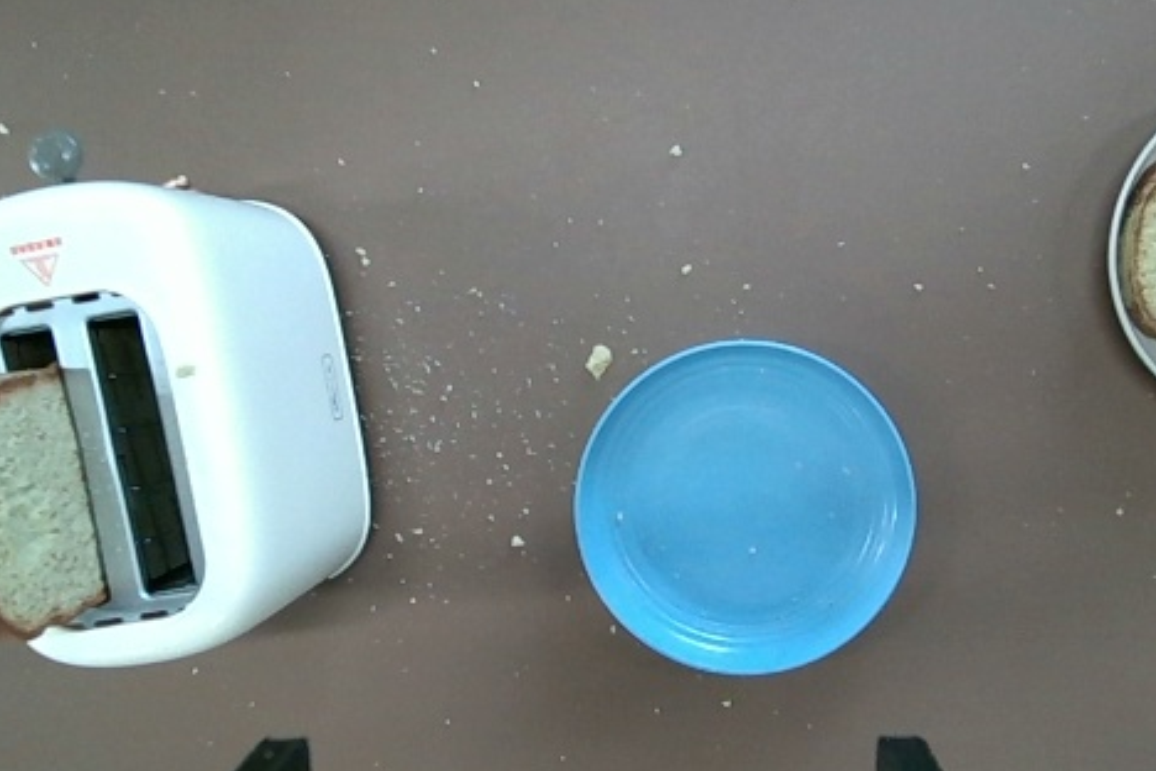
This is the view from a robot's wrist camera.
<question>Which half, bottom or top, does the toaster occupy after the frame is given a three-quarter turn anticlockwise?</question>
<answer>top</answer>
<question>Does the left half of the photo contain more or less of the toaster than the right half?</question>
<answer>more</answer>
